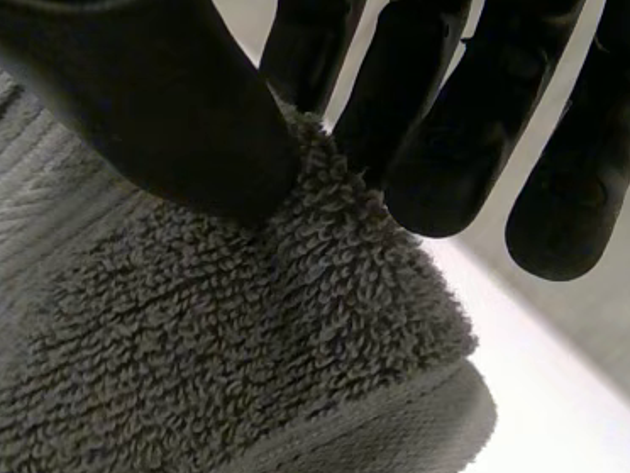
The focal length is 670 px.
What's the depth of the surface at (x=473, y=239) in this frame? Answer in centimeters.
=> 72.1 cm.
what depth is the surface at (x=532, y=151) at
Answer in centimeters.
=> About 67.9 cm.
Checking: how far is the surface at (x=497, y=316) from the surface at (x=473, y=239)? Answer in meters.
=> About 0.114 m.
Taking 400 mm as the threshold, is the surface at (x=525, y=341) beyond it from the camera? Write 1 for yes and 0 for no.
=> 1
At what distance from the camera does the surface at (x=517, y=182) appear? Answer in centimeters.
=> Close to 69.1 cm.
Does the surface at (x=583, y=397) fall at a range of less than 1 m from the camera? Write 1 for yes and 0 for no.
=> 1
